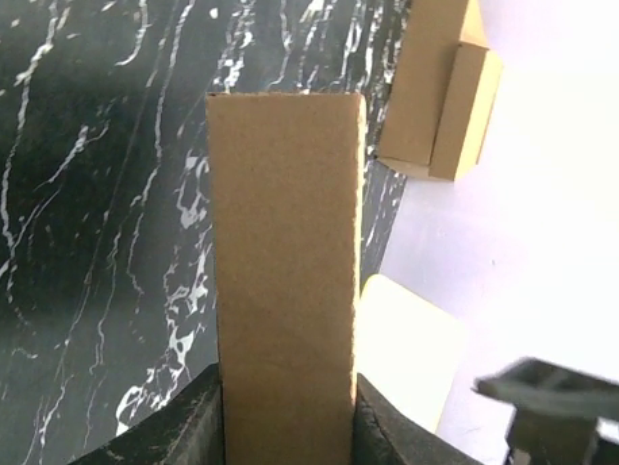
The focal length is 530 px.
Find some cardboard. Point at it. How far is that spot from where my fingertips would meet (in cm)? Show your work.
Where the fingertips would meet: pixel (286, 379), depth ≈ 14.9 cm
Cardboard: pixel (285, 152), depth ≈ 10.5 cm
Forward = object depth - fingertip depth = 10.5 - 14.9 = -4.4 cm
Right of the fingertips ≈ 0.0 cm
Down from the fingertips ≈ -5.1 cm
Straight-line distance = √(forward² + right² + down²) = √((-4.4)² + 0.0² + (-5.1)²) = 6.7 cm
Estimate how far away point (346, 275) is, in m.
0.11
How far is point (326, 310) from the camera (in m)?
0.11
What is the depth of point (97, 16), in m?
0.20
